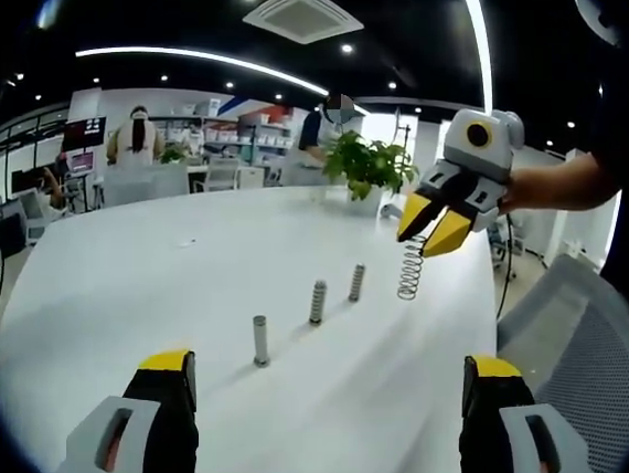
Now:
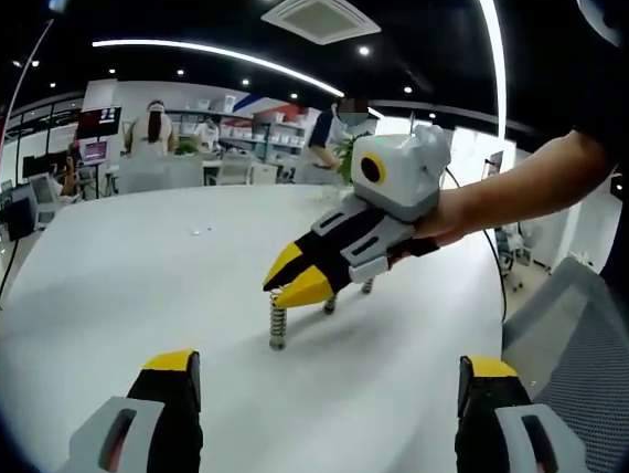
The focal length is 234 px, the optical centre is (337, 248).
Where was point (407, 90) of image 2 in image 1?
[392, 85]
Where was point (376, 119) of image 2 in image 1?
[362, 116]
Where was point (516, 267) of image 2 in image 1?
[509, 258]
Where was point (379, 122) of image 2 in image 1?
[364, 119]
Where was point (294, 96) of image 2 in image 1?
[278, 97]
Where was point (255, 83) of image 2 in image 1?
[239, 85]
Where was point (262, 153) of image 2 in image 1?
[248, 155]
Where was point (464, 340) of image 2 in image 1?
[458, 343]
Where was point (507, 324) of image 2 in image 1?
[502, 323]
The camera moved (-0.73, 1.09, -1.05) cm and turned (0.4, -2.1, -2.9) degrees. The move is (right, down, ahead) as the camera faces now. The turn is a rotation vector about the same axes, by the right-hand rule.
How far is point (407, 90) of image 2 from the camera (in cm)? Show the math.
Same point in image 1: (392, 85)
Lens distortion: too large to triangulate
Estimated depth ≈ 382.9 cm
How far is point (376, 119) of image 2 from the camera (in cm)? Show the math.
Same point in image 1: (362, 116)
Lens distortion: too large to triangulate
Estimated depth ≈ 514.1 cm
